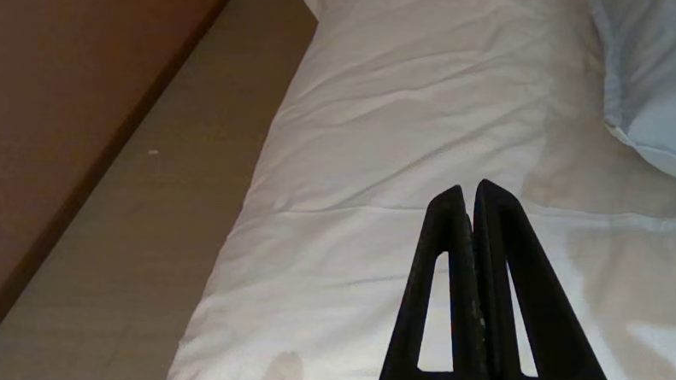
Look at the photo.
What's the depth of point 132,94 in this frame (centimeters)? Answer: 171.5 centimeters or so.
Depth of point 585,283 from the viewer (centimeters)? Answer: About 40.0 centimeters from the camera.
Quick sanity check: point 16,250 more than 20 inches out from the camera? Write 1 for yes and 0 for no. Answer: 1
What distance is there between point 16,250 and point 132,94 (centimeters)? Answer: I'd say 58.0 centimeters.
